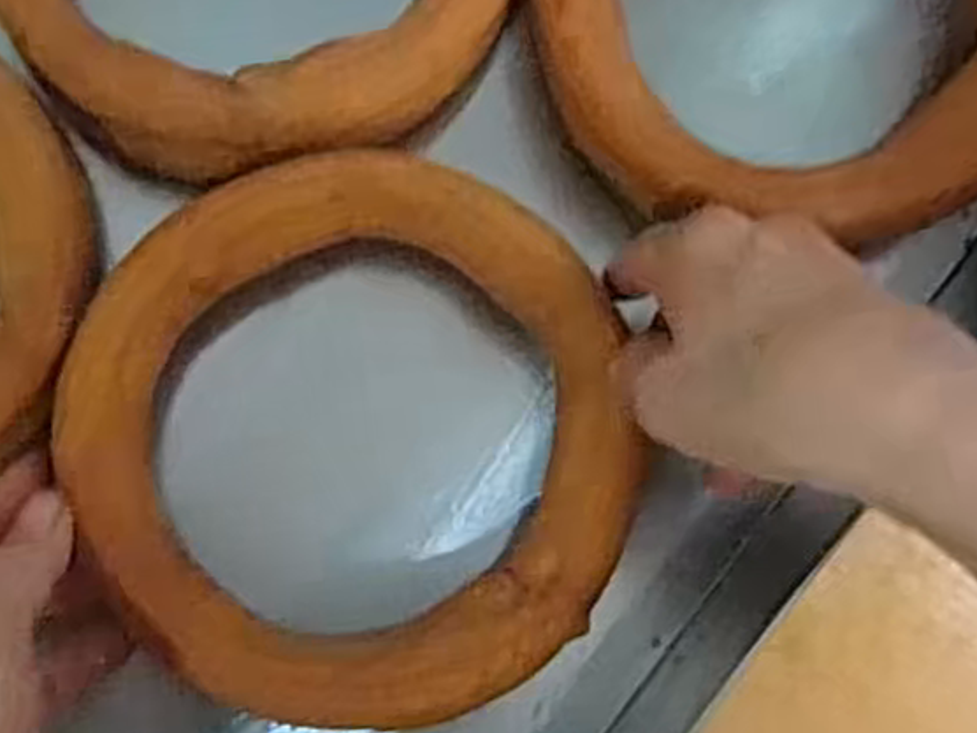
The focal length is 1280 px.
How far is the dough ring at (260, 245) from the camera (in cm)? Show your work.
Edge pixels: (50, 438), (645, 438)
Real size ≈ 18.7 cm
Size in the image = 645 - 50 = 595 px
Distance = focal length * real size / size in the image = 1280 * 18.7 / 595 = 40.2 cm
